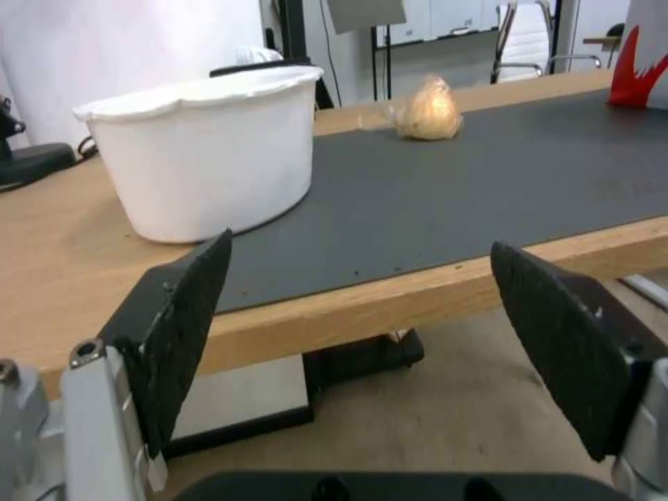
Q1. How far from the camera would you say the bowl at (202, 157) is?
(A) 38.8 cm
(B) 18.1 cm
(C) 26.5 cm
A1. (C) 26.5 cm

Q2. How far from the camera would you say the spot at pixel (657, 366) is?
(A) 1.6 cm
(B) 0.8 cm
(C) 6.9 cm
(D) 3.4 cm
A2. (C) 6.9 cm

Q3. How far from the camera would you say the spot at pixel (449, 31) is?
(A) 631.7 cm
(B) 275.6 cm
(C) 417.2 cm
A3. (B) 275.6 cm

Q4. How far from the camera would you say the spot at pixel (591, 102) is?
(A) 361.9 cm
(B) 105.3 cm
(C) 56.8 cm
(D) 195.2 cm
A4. (C) 56.8 cm

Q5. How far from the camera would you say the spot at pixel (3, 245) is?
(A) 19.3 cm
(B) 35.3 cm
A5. (B) 35.3 cm

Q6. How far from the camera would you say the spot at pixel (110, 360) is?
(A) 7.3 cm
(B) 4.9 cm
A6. (A) 7.3 cm

